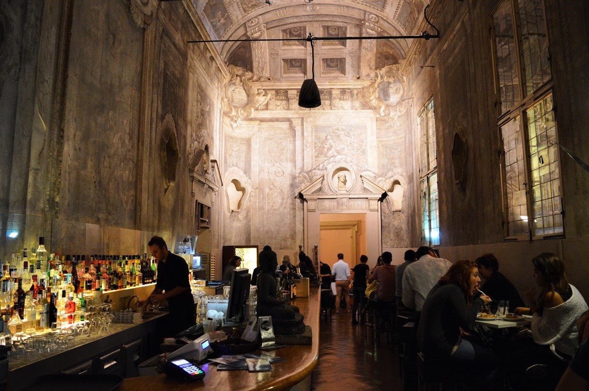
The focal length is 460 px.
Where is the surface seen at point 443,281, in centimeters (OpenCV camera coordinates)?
(134, 78, 415)

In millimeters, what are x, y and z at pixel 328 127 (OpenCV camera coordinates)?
(1210, -2456, 16562)

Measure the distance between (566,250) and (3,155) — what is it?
242 inches

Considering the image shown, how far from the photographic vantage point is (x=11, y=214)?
4543 millimetres

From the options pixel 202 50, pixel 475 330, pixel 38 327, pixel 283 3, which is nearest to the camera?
pixel 38 327

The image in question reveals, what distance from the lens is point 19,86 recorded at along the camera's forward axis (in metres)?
4.75

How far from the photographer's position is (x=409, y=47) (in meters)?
14.2

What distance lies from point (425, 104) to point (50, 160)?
10201 millimetres

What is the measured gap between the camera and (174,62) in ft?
34.0

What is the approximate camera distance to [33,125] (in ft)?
16.4

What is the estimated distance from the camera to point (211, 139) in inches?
545

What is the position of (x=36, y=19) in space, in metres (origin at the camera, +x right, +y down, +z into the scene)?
(-2.83, -1.93, 5.05)

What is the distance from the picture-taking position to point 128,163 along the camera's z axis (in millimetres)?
7707

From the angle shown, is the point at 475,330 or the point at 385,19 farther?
the point at 385,19

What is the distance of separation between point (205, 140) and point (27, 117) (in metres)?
8.14

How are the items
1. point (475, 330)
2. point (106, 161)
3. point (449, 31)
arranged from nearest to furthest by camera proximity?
1. point (475, 330)
2. point (106, 161)
3. point (449, 31)

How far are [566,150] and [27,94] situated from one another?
500cm

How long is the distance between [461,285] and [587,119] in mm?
2520

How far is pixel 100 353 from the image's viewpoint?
3.98m

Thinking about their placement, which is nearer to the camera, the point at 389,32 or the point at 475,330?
the point at 475,330

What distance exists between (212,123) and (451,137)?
7.17m

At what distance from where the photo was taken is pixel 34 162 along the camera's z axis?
505 centimetres
